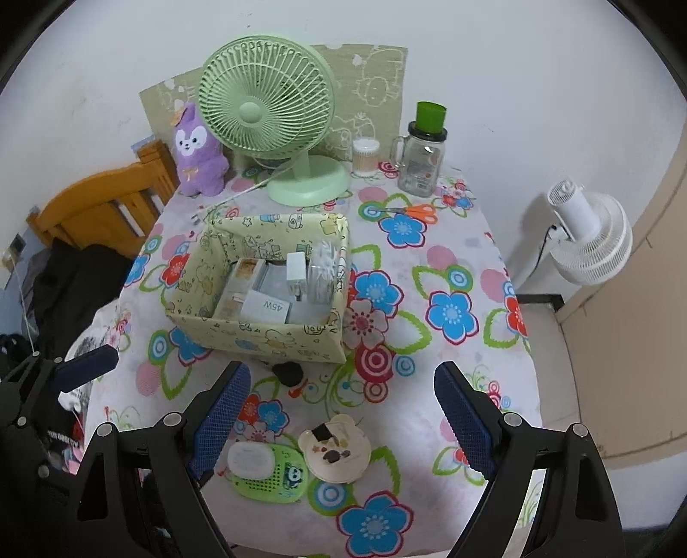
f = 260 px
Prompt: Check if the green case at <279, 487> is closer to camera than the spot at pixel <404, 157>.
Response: yes

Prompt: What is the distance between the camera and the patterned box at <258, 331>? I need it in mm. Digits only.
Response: 241

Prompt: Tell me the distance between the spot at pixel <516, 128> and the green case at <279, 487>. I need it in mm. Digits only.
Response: 815

